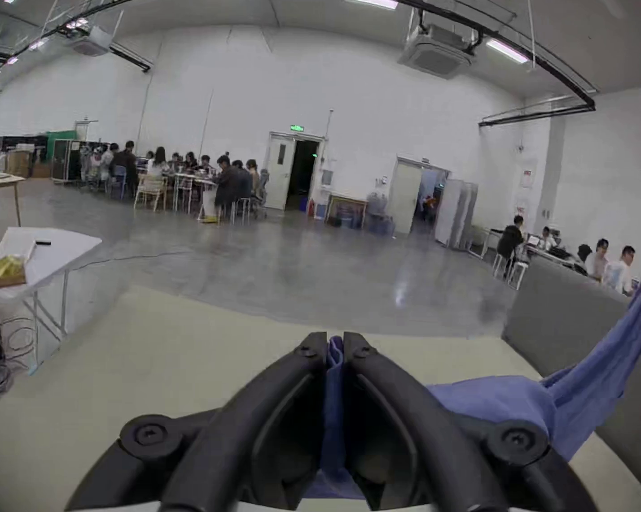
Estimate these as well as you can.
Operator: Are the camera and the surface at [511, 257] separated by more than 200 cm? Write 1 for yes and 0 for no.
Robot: 1
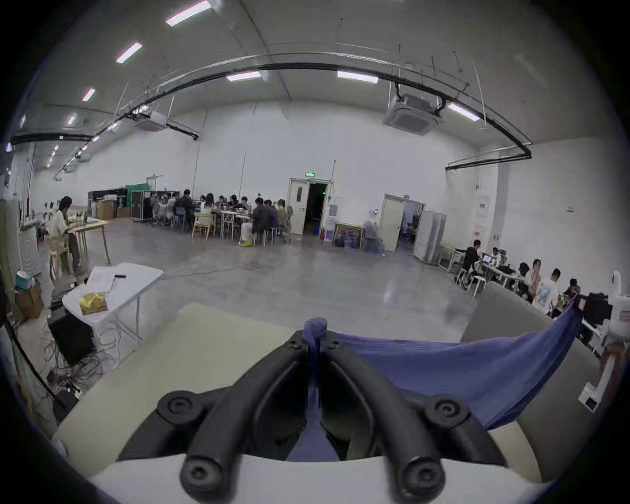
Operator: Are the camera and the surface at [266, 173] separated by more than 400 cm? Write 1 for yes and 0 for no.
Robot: 1
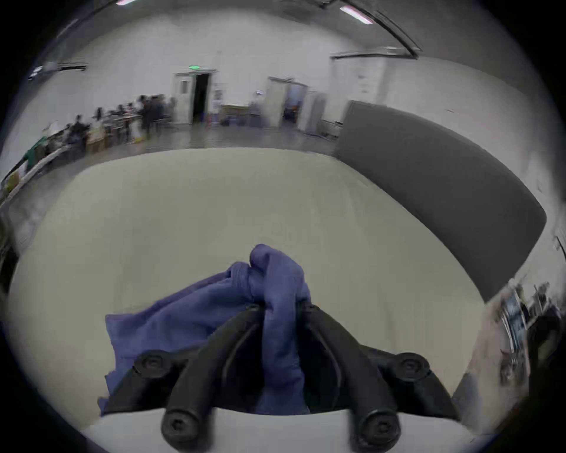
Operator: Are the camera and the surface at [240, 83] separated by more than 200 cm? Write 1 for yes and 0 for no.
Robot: 1
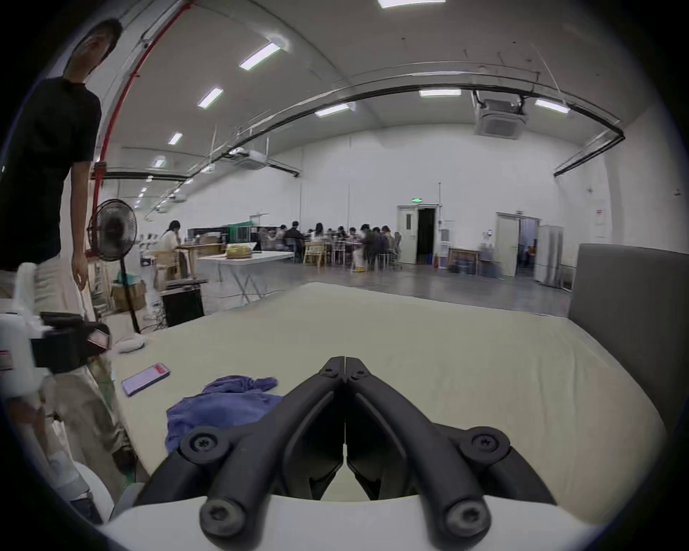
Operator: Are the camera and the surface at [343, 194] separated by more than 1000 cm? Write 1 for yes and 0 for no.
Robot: 0
